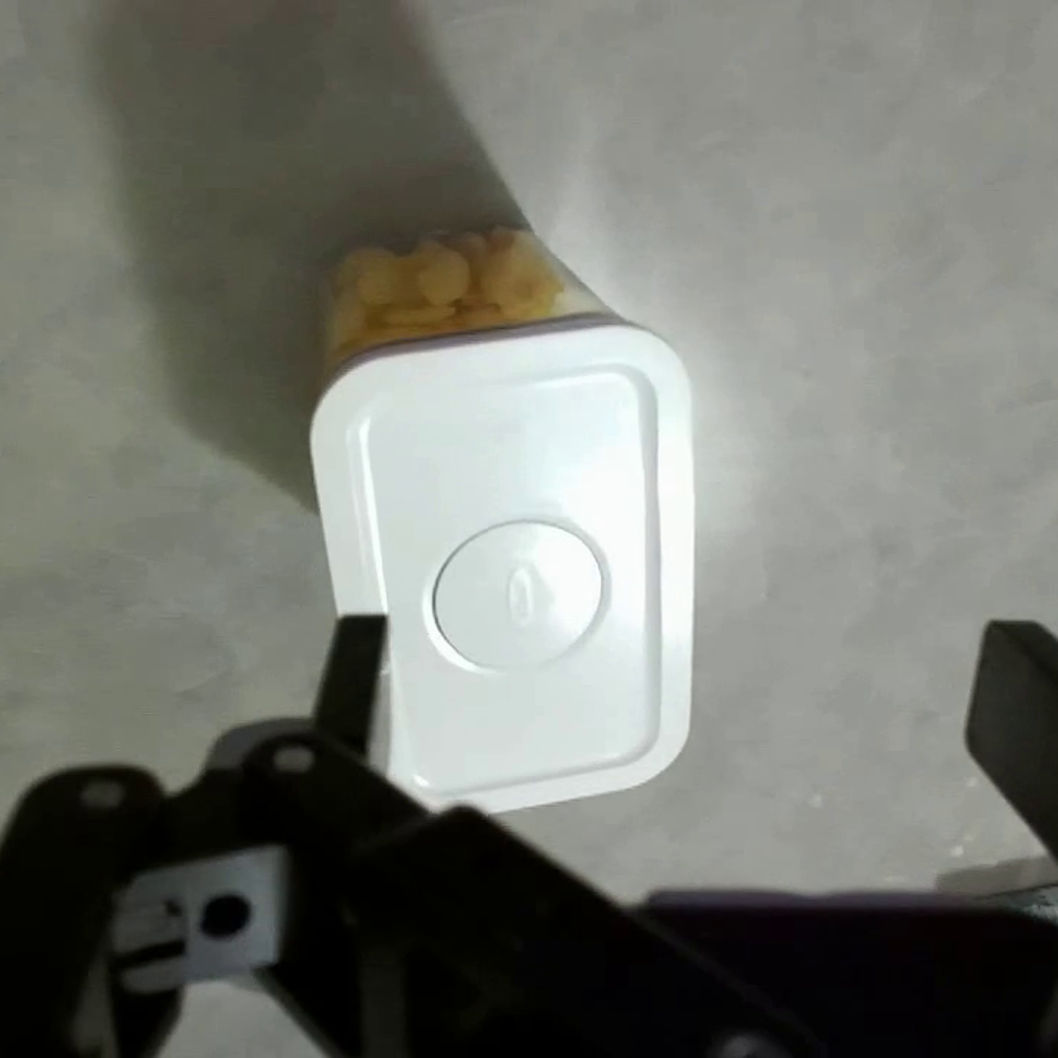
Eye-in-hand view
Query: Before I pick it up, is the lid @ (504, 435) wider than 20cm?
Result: No
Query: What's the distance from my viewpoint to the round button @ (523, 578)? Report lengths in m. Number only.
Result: 0.318
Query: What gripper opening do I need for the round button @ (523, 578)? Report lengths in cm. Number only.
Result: 5.0
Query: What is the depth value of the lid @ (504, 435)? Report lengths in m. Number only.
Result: 0.296
